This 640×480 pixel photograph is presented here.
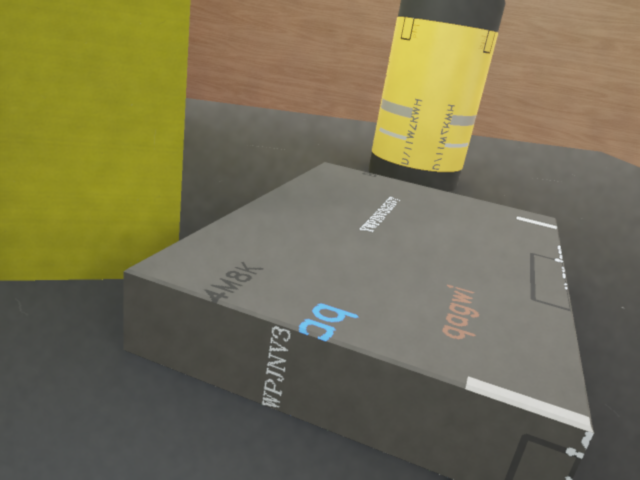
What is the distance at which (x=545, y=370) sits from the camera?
0.13 metres

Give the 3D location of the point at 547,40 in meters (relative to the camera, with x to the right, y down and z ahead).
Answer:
(1.009, -0.885, 2.311)

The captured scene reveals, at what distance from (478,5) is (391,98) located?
0.251 ft

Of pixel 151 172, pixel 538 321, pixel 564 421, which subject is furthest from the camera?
pixel 151 172

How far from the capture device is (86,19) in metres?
0.15

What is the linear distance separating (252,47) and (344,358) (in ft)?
9.75

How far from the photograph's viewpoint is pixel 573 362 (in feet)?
0.44

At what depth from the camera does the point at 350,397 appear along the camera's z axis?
13.0 centimetres

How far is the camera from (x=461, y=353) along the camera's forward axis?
0.13 m

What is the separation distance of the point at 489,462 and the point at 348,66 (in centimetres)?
274.1

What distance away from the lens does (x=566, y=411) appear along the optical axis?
11.5cm

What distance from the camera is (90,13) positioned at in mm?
155

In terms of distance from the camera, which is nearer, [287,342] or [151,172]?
[287,342]

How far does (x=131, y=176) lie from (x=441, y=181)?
0.779 ft

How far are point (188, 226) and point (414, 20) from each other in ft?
0.65

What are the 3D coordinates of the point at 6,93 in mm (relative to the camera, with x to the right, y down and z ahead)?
(-94, -44, 156)

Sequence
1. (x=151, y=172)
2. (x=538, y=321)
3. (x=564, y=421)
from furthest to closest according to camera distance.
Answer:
(x=151, y=172) > (x=538, y=321) > (x=564, y=421)

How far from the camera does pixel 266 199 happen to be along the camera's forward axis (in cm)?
21.3

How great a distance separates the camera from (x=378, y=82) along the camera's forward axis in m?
2.66

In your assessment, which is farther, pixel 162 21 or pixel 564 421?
pixel 162 21

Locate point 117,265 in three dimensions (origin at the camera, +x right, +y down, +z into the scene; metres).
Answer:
(-0.074, 0.009, 0.189)

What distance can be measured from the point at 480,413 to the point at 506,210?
15.2cm
